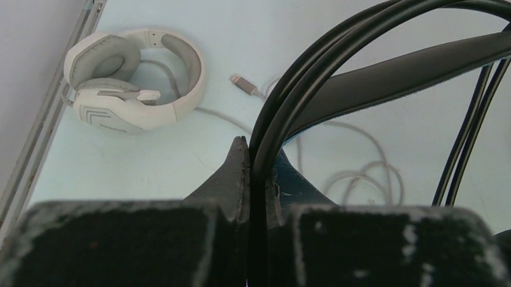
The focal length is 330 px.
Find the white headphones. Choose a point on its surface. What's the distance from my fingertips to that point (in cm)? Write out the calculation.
Where the fingertips would meet: at (259, 145), depth ≈ 14.9 cm
White headphones: at (119, 108), depth ≈ 44.6 cm
Ahead = object depth − fingertip depth = 44.6 − 14.9 = 29.7 cm
Right of the fingertips ≈ -19.8 cm
Down from the fingertips ≈ -1.6 cm
Total distance = √(ahead² + right² + down²) = √(29.7² + (-19.8)² + (-1.6)²) = 35.7 cm
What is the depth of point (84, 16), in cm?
67.3
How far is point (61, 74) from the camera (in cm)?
60.7
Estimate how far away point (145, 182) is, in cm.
48.3
